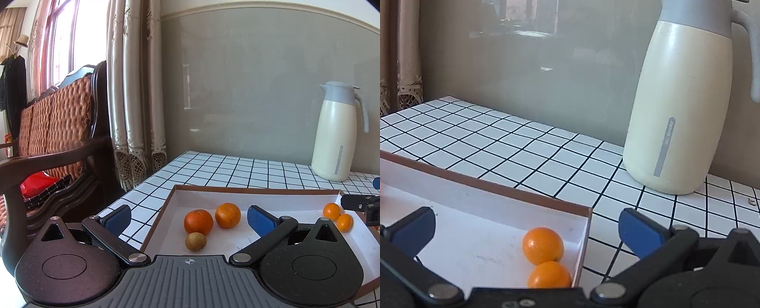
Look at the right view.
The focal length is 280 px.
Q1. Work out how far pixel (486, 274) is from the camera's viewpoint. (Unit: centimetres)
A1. Around 21.5 cm

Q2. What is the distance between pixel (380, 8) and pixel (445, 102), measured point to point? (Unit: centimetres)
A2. Around 28.2 cm

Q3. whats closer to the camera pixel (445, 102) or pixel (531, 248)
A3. Pixel (531, 248)

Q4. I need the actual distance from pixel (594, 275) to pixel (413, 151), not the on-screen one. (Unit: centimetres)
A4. Around 30.6 cm

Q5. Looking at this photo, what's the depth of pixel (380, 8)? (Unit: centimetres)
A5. Around 47.5 cm

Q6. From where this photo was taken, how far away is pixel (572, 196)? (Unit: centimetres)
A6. Around 34.1 cm

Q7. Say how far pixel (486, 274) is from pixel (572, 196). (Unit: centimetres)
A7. Around 15.3 cm

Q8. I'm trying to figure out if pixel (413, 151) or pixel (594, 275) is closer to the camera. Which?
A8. Pixel (594, 275)

